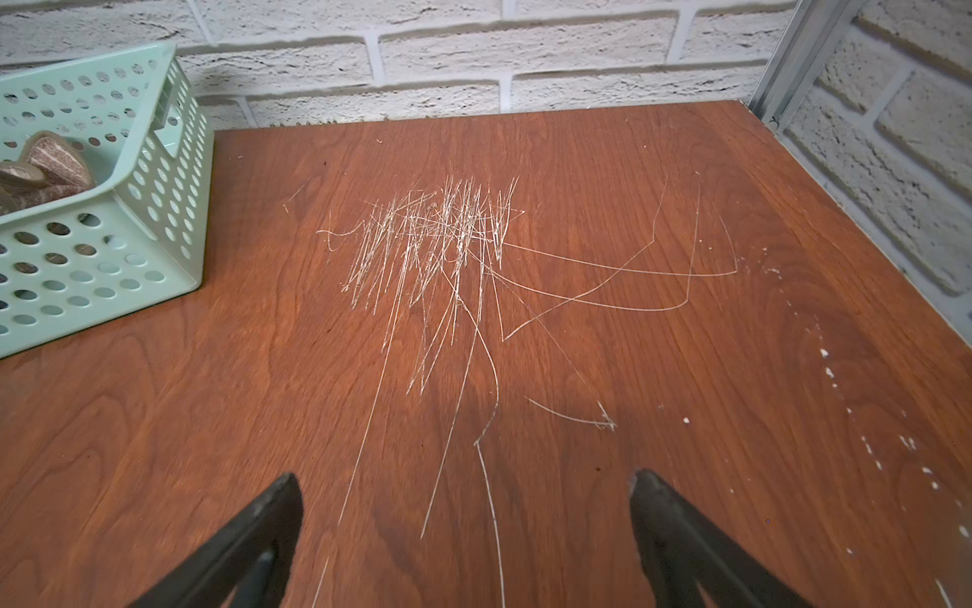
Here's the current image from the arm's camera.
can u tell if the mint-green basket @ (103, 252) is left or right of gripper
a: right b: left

b

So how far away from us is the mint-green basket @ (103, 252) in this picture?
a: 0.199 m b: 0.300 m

a

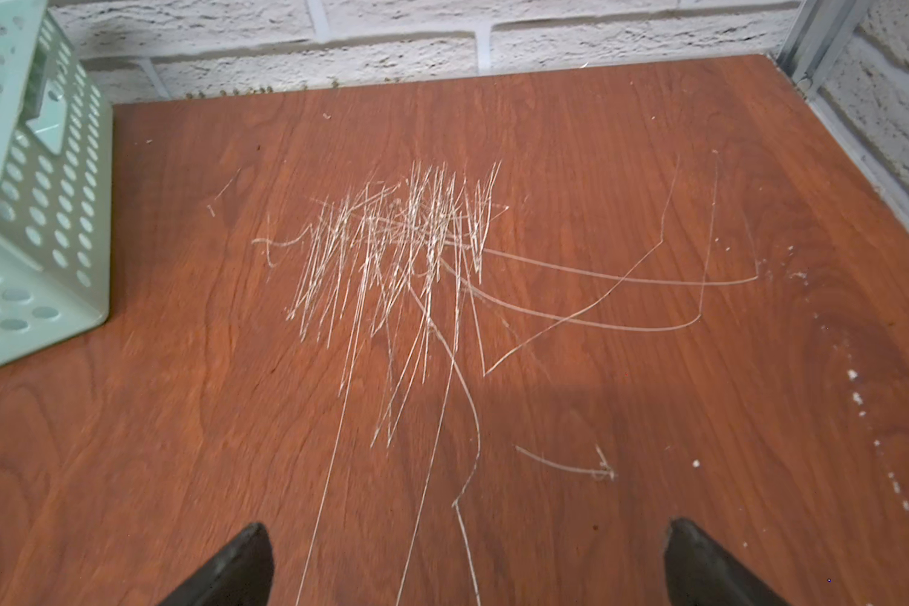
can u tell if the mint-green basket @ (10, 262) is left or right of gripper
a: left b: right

a

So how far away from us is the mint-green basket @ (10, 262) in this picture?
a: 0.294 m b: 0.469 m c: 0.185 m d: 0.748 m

c

